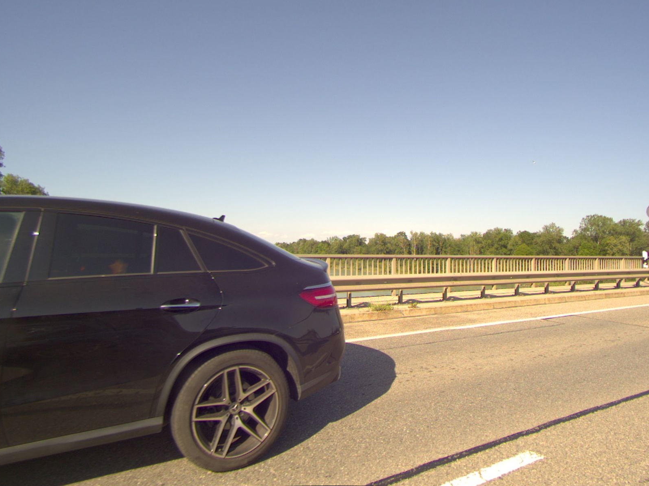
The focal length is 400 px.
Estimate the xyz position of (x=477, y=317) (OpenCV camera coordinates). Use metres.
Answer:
(3.03, 1.42, 7.81)

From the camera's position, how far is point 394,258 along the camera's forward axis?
9.86 meters

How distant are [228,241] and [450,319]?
5929 mm

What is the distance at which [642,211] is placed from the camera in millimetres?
14626

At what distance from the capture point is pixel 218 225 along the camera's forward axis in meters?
2.84

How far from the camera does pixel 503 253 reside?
1209 centimetres

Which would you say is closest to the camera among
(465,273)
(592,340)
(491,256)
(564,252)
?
(592,340)

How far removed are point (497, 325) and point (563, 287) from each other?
20.9ft

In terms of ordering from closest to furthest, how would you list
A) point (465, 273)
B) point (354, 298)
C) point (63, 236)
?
point (63, 236), point (354, 298), point (465, 273)

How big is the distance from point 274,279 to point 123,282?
3.11 ft

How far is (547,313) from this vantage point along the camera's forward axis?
331 inches

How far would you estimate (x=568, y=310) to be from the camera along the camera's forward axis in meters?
8.78

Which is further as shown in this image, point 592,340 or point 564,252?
point 564,252

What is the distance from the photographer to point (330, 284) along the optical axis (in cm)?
300

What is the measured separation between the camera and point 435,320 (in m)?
7.43

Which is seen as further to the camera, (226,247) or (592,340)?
(592,340)

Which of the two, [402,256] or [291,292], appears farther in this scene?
[402,256]

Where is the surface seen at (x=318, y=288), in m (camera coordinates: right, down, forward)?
(-0.05, 0.33, 2.98)

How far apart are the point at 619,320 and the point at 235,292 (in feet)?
26.7

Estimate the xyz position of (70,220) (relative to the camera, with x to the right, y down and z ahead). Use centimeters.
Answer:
(-153, -13, 246)

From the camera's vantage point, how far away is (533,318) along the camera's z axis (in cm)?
782

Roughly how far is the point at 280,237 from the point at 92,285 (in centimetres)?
136

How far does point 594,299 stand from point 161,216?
11.3 m
